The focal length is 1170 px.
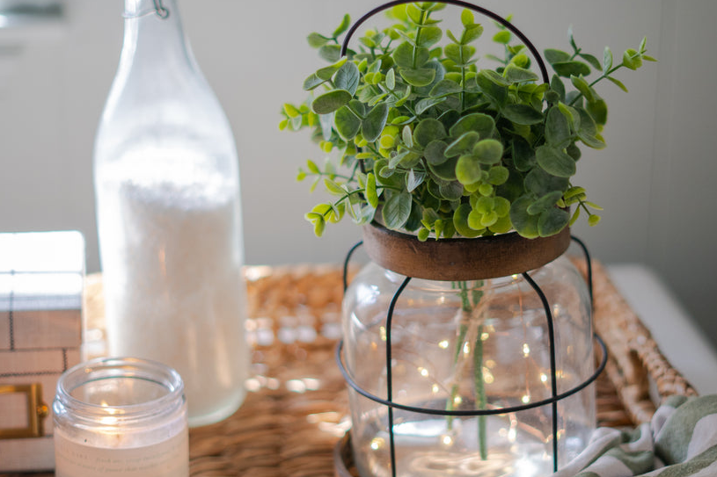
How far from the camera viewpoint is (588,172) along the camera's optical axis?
1.23 meters

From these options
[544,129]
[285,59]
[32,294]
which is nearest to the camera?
[544,129]

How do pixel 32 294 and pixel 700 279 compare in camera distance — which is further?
pixel 700 279

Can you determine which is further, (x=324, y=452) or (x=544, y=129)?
(x=324, y=452)

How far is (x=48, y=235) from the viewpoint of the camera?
95 centimetres

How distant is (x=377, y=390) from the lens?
80 centimetres

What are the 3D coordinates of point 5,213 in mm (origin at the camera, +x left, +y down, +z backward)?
(359, -25, -1229)

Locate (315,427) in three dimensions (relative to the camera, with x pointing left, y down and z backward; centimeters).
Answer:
(3, 15, -94)

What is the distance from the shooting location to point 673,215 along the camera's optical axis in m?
1.25

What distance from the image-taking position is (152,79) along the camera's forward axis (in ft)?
2.92

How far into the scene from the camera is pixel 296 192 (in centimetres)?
123

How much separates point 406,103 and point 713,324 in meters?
0.73

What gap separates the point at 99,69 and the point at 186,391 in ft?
1.35

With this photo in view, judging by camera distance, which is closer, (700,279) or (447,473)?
(447,473)

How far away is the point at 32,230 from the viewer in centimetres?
123

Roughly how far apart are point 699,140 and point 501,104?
2.00 feet

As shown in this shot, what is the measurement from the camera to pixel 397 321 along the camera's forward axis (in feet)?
2.54

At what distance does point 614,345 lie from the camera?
0.98 m

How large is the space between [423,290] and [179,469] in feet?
0.64

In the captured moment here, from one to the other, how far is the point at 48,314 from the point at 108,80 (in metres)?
0.42

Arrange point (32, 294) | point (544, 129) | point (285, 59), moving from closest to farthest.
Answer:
1. point (544, 129)
2. point (32, 294)
3. point (285, 59)

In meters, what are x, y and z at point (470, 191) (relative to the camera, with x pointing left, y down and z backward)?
(-0.06, -0.03, -0.67)

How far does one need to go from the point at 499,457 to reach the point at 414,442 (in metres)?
0.06
